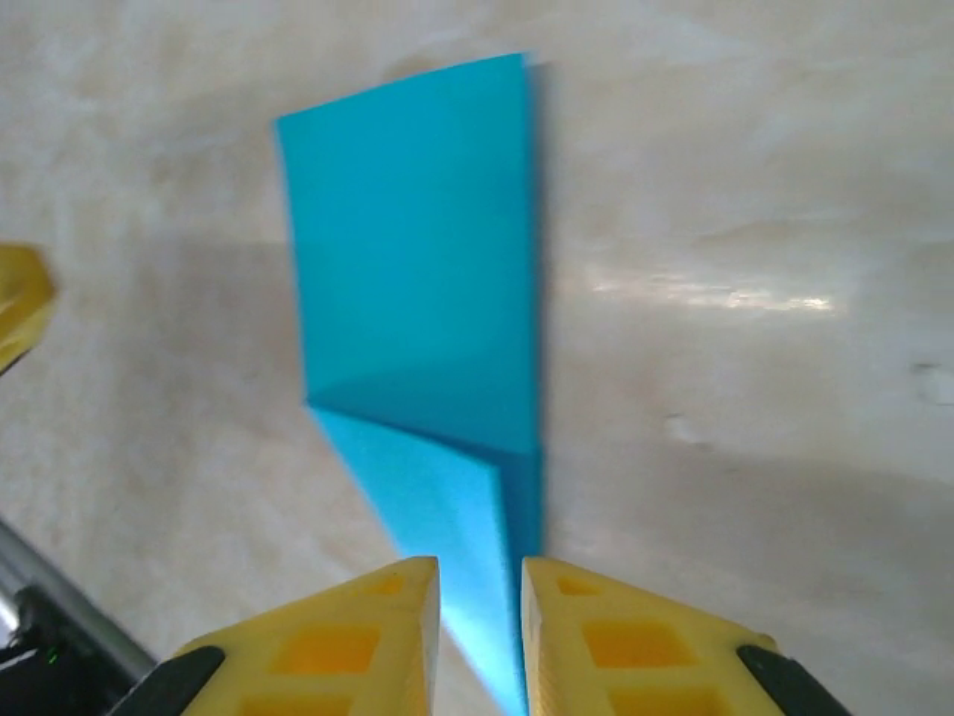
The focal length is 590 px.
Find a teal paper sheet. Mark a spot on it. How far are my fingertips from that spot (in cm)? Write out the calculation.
Where the fingertips would meet: pixel (481, 586), depth: about 9.3 cm
Teal paper sheet: pixel (409, 172), depth: about 17.5 cm
Forward = object depth - fingertip depth = 17.5 - 9.3 = 8.2 cm
Right of the fingertips: about -2.1 cm
Down from the fingertips: about -9.3 cm
Total distance = sqrt(forward^2 + right^2 + down^2) = sqrt(8.2^2 + (-2.1)^2 + (-9.3)^2) = 12.6 cm
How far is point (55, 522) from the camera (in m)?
0.401
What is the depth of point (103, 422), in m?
0.337
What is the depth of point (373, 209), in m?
0.187
